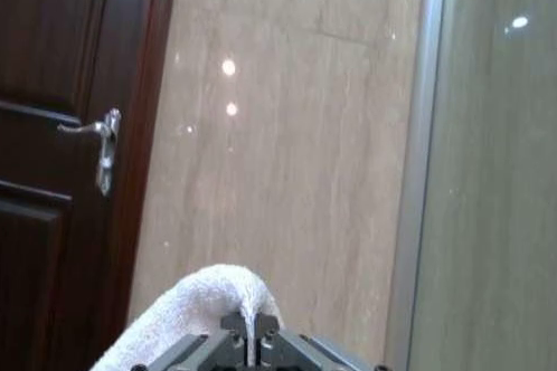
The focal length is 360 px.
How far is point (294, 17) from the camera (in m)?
0.789
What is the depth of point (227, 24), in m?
0.783
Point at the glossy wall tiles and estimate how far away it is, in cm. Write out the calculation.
Location: (304, 122)
Edges: (156, 120), (404, 147)
Span in pixels = √((404 − 156)² + (147 − 120)²) = 249 px
True span ≈ 53.6 cm
Distance from the camera = focal length × true span / span in pixels = 360 × 53.6 / 249 = 77.5 cm
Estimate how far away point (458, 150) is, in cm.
72.9
